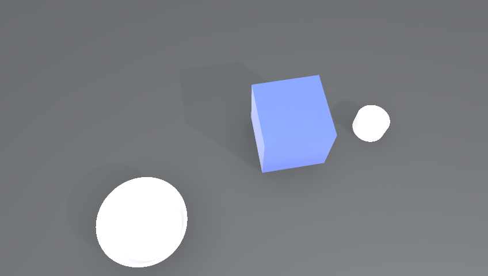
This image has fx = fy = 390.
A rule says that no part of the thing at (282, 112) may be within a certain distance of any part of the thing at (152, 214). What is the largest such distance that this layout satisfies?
approx. 7.7cm
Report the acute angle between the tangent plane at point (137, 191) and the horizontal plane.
approx. 72°
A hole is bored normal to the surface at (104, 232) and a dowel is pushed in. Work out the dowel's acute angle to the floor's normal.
approx. 78°
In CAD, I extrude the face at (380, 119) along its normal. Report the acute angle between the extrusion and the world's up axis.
approx. 0°
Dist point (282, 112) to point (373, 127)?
approx. 10.0cm
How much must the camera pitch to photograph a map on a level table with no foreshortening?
approx. 26°
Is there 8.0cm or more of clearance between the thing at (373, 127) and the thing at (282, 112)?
no
